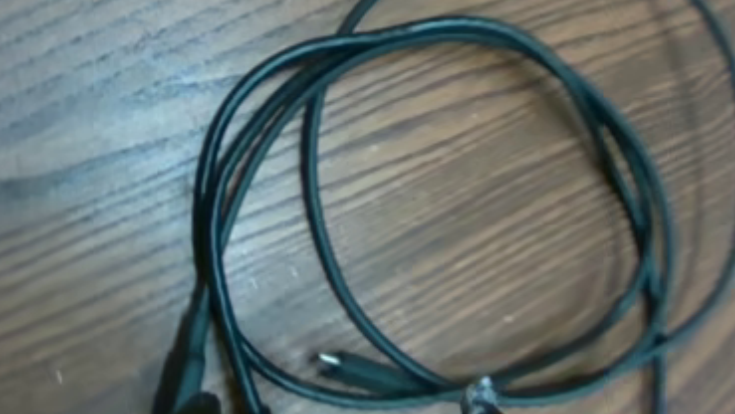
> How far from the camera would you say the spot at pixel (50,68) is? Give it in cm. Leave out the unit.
18.1
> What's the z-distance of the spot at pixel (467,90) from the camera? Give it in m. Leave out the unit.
0.232
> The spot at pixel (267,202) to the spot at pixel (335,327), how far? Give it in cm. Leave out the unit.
4.5
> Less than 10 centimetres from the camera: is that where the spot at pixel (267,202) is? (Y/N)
N
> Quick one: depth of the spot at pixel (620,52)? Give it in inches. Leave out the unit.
10.2
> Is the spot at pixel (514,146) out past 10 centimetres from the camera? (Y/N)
Y
